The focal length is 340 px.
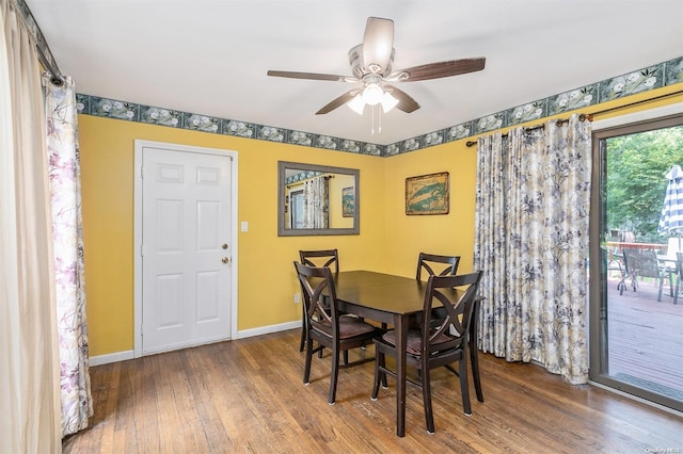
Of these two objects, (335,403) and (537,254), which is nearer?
(335,403)

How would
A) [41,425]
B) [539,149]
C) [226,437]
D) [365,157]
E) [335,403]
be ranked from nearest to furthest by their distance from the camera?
1. [41,425]
2. [226,437]
3. [335,403]
4. [539,149]
5. [365,157]

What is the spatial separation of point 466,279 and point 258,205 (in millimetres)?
2527

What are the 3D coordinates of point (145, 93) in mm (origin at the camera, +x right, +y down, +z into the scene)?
(-1700, -1163, 2914)

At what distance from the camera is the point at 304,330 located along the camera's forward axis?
3188 millimetres

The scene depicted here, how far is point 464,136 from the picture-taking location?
371cm

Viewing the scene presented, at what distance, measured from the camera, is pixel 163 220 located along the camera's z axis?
132 inches

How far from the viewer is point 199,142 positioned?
351 centimetres

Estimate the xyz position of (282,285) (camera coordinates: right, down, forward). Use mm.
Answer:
(-709, 696, 4016)

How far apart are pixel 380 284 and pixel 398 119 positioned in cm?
181

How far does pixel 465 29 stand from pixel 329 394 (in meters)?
2.57

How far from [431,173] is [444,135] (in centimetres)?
46

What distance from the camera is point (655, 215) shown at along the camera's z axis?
2445 millimetres

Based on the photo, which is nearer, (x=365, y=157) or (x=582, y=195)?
(x=582, y=195)

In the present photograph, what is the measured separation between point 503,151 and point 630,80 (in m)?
1.03

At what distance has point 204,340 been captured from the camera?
141 inches

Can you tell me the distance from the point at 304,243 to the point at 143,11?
2810 mm

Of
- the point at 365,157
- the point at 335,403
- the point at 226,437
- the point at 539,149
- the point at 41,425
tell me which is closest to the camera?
the point at 41,425

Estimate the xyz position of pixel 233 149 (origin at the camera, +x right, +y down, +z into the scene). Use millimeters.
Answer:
(-1191, -851, 3689)

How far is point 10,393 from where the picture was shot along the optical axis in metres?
1.25

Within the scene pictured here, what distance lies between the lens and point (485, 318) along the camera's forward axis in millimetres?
3365

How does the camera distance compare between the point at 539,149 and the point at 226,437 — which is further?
the point at 539,149

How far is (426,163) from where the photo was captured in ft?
13.8
